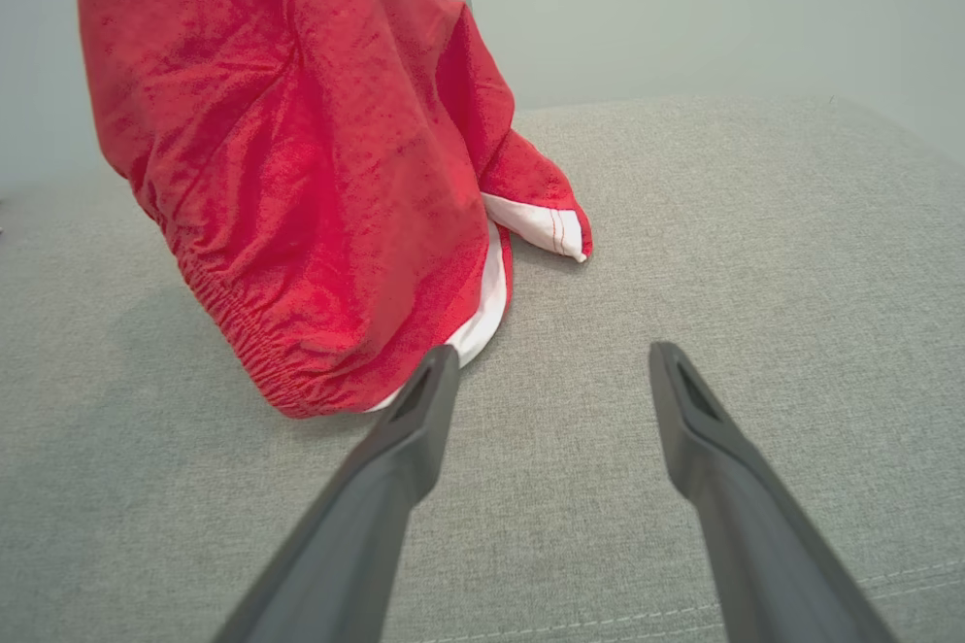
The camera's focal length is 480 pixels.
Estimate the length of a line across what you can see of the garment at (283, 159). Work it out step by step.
Physical size ≈ 16.8 cm
Endpoints: (162, 230), (482, 43)
Size in the image = √((482 - 162)² + (230 - 43)²) = 371 px
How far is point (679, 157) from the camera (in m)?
0.388
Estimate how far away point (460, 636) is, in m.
0.190
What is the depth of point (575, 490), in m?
0.213
